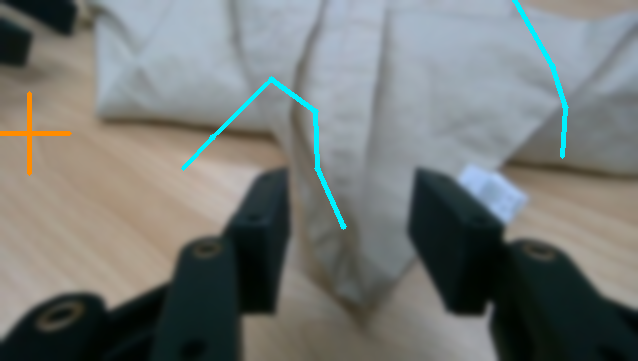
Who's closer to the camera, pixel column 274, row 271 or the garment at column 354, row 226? pixel column 274, row 271
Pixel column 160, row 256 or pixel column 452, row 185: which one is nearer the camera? pixel column 452, row 185
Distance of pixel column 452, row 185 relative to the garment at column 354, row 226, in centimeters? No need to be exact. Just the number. 4
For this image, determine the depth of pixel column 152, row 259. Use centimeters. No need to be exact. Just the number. 13
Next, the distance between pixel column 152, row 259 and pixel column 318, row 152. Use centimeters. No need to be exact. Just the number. 8
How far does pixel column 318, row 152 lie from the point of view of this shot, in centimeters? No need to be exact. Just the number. 12
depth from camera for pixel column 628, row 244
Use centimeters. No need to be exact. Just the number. 14
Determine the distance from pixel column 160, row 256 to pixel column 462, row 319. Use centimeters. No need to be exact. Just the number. 12
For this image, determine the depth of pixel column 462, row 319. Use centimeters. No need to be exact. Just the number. 12
